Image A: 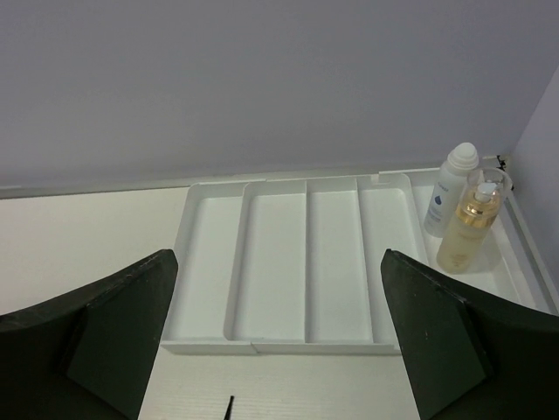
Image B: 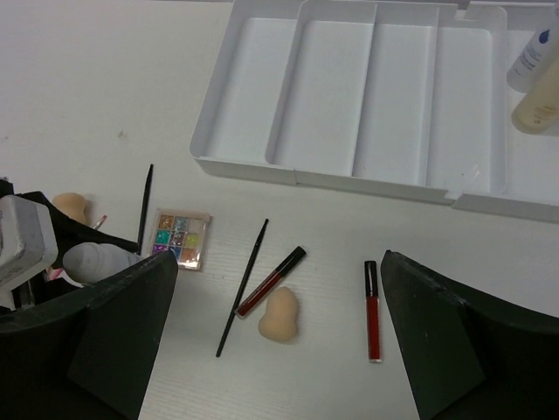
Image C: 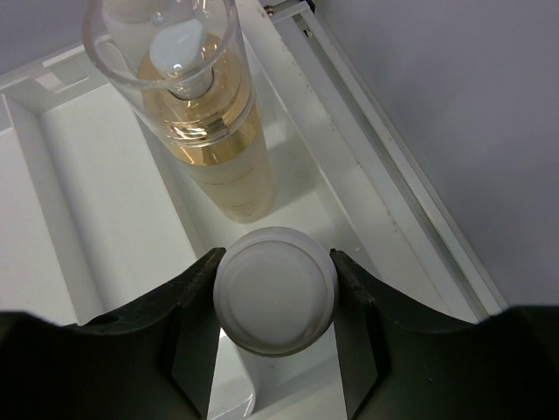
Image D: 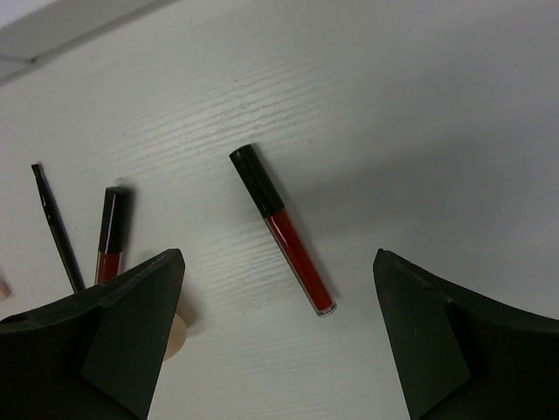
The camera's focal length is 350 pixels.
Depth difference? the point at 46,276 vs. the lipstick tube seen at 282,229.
The point at 46,276 sits 4.2 centimeters further back.

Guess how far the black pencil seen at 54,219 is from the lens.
Approximately 21.0 centimeters.

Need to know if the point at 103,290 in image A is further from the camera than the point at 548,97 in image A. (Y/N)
N

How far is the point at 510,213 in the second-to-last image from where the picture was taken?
Estimated at 22.2 centimeters.

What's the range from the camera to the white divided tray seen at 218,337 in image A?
About 45.8 centimeters.

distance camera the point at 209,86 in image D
It's 17.8 centimeters away.

